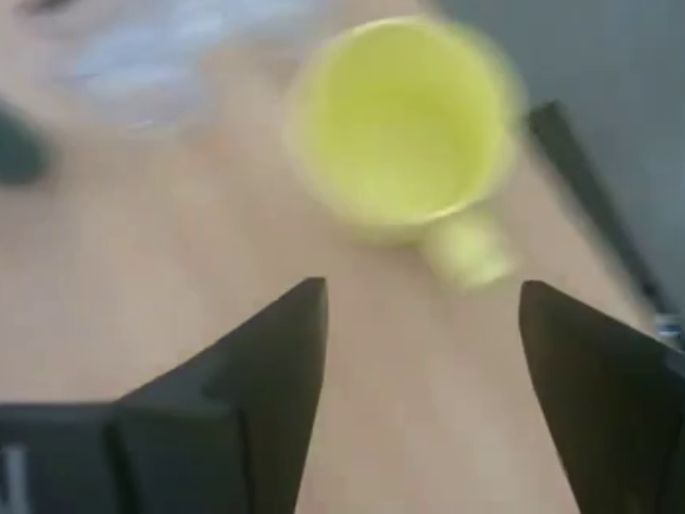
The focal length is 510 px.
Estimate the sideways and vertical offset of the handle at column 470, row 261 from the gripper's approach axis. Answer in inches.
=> Move the gripper 1.6 in right and 2.4 in down.
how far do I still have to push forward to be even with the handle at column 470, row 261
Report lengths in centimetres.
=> Around 16.8 cm forward.
